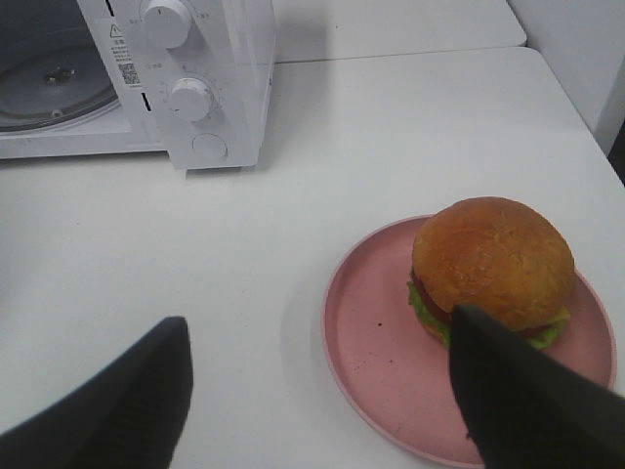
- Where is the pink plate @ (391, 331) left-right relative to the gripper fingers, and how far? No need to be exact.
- It comes to 0.07 m right.
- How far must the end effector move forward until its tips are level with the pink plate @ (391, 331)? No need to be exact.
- 0.23 m from the fingertips.
